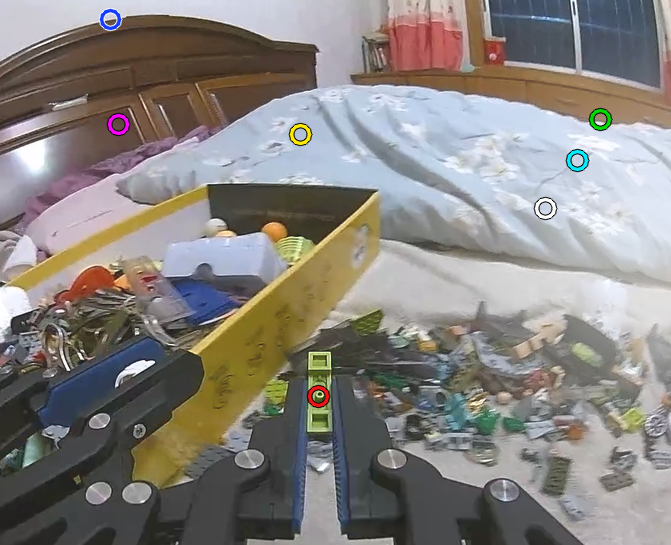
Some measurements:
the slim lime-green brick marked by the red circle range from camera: 112 millimetres
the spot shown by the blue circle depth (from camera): 850 millimetres
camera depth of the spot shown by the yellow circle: 820 millimetres
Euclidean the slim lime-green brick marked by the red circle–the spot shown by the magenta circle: 1196 millimetres
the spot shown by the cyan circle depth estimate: 486 millimetres
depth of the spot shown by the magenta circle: 951 millimetres
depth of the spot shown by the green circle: 1579 millimetres
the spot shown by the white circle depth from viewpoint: 456 millimetres
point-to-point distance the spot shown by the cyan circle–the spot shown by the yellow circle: 599 millimetres
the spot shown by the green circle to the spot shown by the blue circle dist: 2400 millimetres
